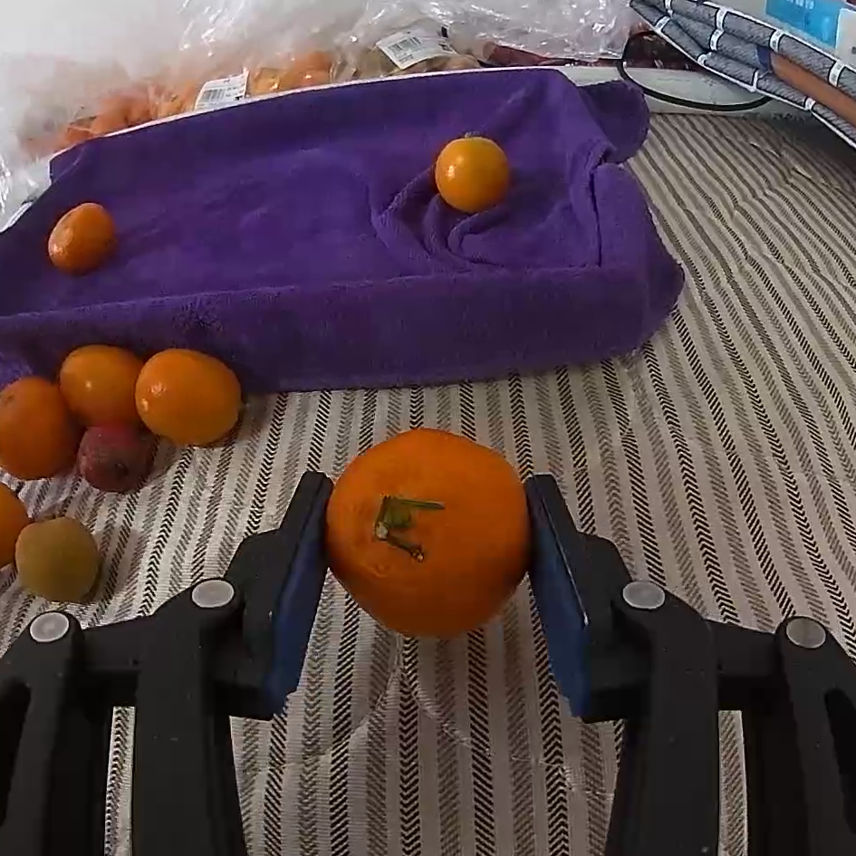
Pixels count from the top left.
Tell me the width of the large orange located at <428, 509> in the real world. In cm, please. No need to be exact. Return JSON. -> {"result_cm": 4}
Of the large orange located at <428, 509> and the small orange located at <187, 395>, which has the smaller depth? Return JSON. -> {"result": "large orange"}
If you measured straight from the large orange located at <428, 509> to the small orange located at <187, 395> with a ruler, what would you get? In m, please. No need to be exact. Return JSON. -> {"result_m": 0.10}
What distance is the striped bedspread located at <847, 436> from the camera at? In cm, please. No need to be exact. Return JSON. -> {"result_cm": 14}
